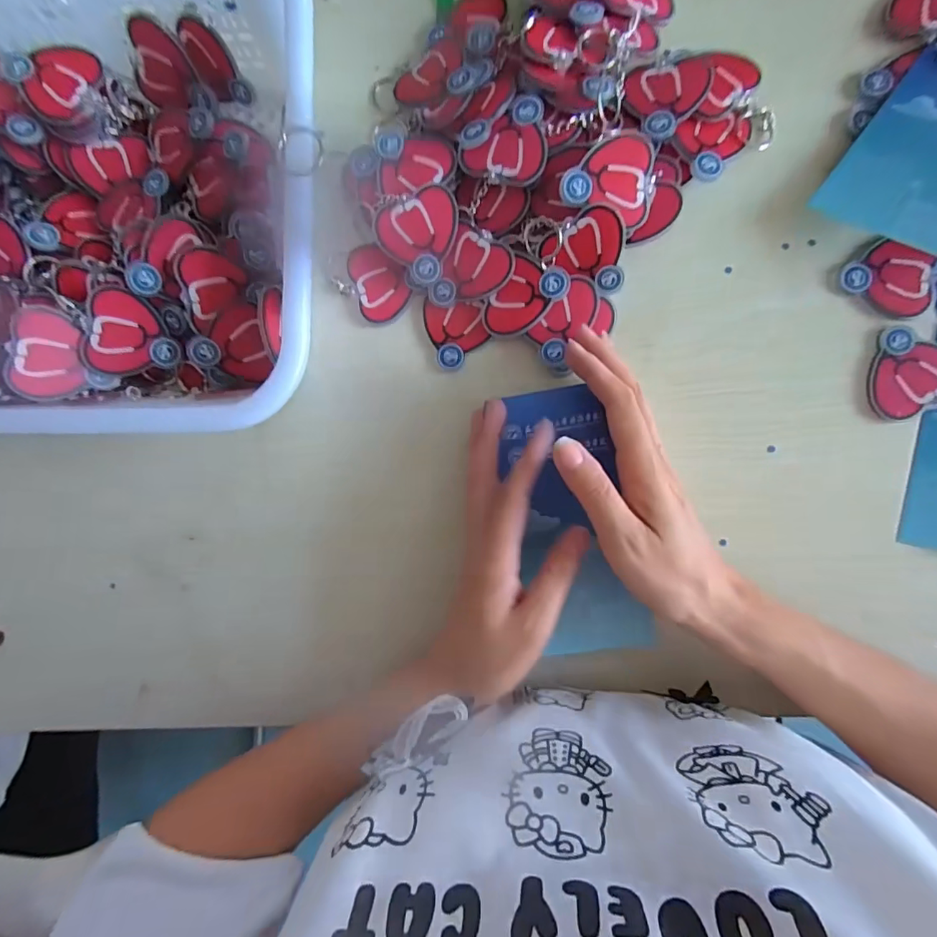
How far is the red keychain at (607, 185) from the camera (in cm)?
28.9
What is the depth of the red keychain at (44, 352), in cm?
29.1
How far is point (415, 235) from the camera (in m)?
0.31
